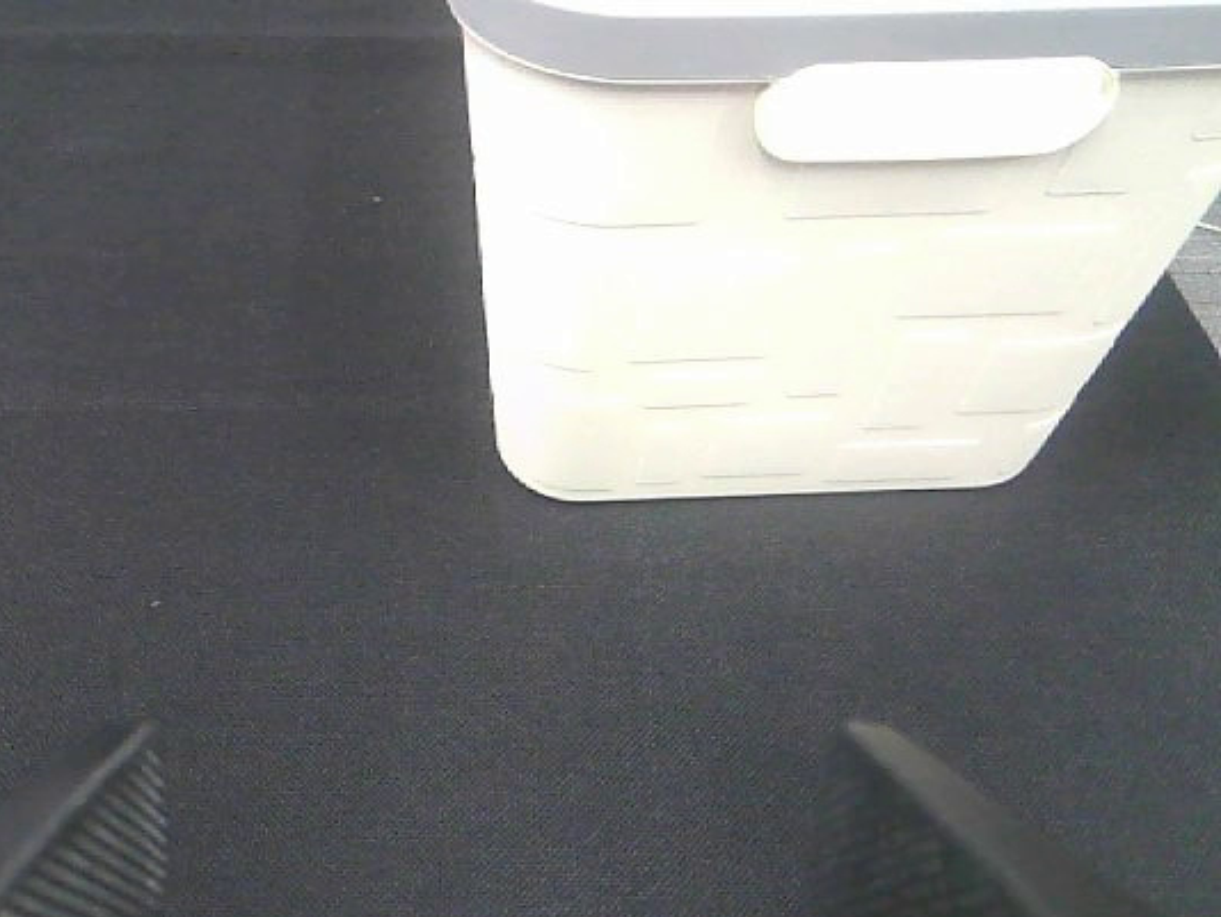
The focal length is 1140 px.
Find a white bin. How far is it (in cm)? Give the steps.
Pixel: (810, 254)
Edges: (481, 251), (1176, 251)
Size in pixels = 1176 − 481 = 695 px
Physical size ≈ 19.6 cm
Depth = focal length × physical size ÷ size in pixels = 1140 × 19.6 ÷ 695 = 32.1 cm
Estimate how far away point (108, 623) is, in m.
0.392
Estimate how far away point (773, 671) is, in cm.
38.2
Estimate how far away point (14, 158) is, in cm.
55.1
